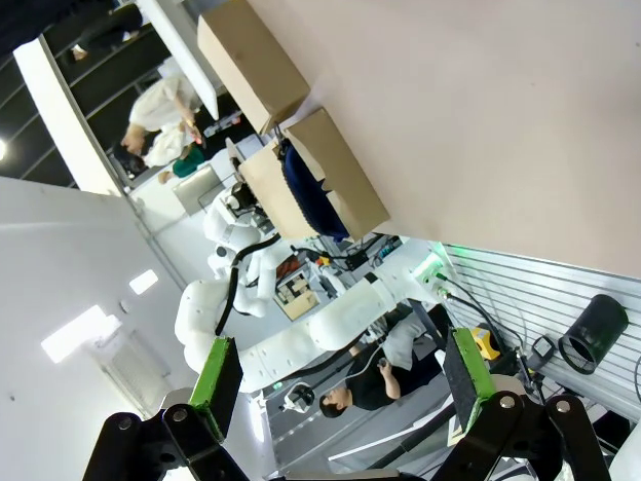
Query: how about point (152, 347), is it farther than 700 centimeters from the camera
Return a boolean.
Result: False
